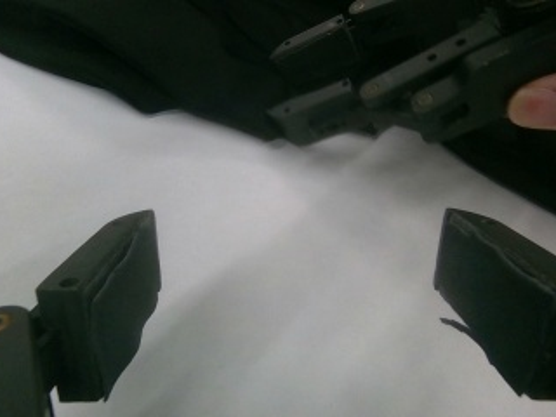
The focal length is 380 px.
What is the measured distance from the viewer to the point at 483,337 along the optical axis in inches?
3.26

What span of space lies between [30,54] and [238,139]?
0.107 meters

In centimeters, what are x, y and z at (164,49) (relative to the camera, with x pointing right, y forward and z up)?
(-5.2, 17.0, 7.3)

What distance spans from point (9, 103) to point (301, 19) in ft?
0.527

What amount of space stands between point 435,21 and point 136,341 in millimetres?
179

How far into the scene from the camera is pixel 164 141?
17.0 cm

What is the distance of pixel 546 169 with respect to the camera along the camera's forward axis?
21.8 centimetres

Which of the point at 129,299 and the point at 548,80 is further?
the point at 548,80

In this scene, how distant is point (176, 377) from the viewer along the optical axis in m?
0.118

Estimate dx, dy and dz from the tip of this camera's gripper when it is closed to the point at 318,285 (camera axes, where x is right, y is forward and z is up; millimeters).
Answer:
(11, 34, -23)

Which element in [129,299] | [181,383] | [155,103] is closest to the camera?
[129,299]

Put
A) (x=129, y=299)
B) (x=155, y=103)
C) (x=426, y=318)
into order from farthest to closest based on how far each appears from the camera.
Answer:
(x=155, y=103) → (x=426, y=318) → (x=129, y=299)

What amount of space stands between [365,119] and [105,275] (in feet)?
0.426

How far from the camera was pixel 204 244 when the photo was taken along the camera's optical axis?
0.481 feet

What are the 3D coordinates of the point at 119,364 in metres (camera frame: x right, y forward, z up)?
(-0.031, 0.071, -0.030)

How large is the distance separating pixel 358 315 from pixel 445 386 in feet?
0.125

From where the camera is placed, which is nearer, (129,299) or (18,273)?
(129,299)

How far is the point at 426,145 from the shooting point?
21.1 centimetres

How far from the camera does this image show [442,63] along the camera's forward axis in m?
0.145

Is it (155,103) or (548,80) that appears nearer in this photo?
(548,80)

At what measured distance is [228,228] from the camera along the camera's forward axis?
153mm

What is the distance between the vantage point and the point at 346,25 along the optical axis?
0.590ft

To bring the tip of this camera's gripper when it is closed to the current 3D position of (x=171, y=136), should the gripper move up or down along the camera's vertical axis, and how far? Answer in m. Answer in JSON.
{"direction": "up", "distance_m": 0.041}

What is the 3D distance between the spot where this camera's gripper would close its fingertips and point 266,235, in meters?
0.042

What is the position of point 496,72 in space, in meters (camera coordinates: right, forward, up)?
(0.076, 0.135, 0.048)

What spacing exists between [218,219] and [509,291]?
0.347ft

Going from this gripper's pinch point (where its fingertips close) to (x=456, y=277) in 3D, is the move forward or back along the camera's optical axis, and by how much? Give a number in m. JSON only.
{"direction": "back", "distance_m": 0.023}
